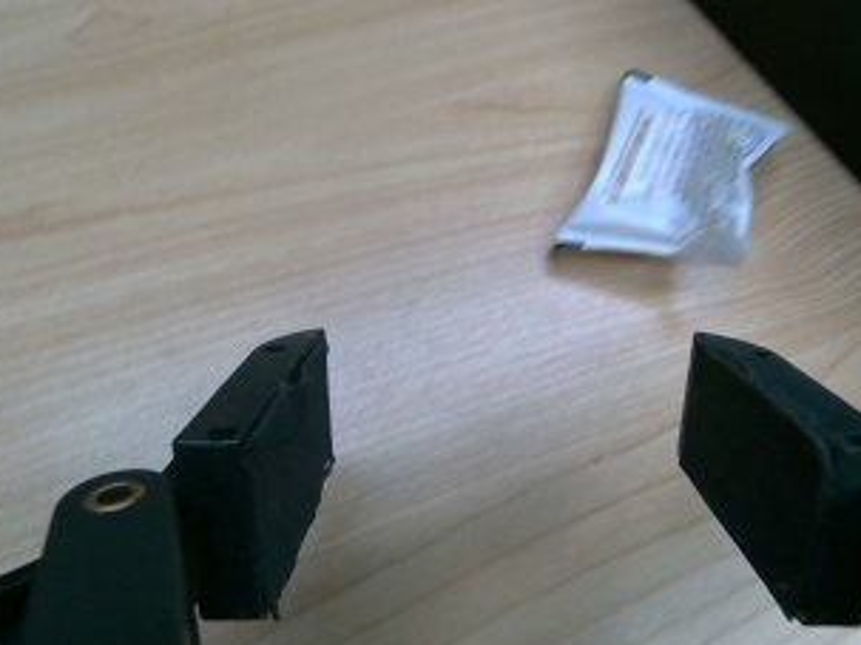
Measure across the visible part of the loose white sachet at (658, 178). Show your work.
Actual size: about 3.8 cm
Edge pixels: (601, 159), (752, 210)
Apparent size = sqrt((752 - 601)^2 + (210 - 159)^2) = 159 px
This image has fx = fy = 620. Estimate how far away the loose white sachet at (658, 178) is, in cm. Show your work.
Depth = focal length * actual size / apparent size = 620 * 3.8 / 159 = 14.8 cm
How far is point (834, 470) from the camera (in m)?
0.065
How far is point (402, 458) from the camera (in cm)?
12.3
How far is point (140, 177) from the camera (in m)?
0.145
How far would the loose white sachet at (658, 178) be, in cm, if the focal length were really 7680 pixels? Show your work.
Depth = focal length * actual size / apparent size = 7680 * 3.8 / 159 = 183.5 cm
